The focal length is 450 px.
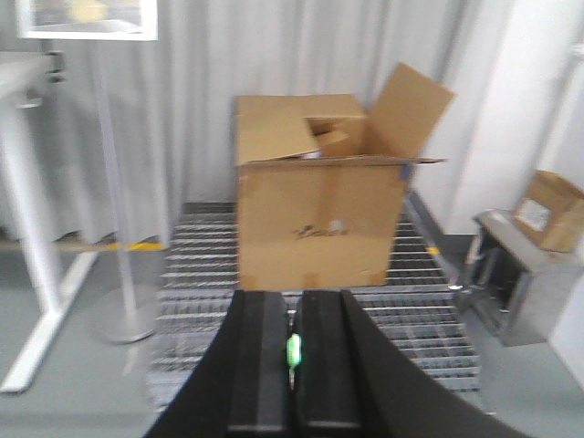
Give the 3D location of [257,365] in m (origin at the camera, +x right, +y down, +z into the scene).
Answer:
(-0.006, 0.030, 0.084)

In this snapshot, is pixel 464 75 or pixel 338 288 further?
pixel 464 75

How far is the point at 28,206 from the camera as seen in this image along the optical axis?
1.331 meters

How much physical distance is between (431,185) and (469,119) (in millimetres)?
357

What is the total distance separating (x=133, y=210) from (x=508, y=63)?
1.547m

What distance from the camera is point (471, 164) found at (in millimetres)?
1817

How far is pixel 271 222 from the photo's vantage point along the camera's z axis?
4.310 ft

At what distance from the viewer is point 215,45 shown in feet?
5.425

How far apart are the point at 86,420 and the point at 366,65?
1499mm

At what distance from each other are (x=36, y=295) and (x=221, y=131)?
36.05 inches

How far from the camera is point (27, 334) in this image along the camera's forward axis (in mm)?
1502

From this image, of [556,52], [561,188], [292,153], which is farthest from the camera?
[556,52]

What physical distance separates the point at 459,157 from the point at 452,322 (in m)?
0.706

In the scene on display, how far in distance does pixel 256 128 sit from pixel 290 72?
16.60 inches

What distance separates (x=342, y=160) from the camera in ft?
3.706

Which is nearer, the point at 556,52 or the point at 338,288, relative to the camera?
the point at 338,288

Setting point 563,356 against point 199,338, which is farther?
point 563,356

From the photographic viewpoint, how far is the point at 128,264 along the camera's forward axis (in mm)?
1485

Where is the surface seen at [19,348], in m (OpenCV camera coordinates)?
(-0.863, 0.460, 1.452)

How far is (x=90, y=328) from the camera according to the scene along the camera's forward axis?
1.543 m

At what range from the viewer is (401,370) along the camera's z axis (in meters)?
0.083

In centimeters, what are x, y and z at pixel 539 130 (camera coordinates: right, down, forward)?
(95.0, -28.3, 173.2)

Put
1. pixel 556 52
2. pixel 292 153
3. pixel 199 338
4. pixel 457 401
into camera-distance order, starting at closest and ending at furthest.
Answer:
1. pixel 457 401
2. pixel 292 153
3. pixel 199 338
4. pixel 556 52
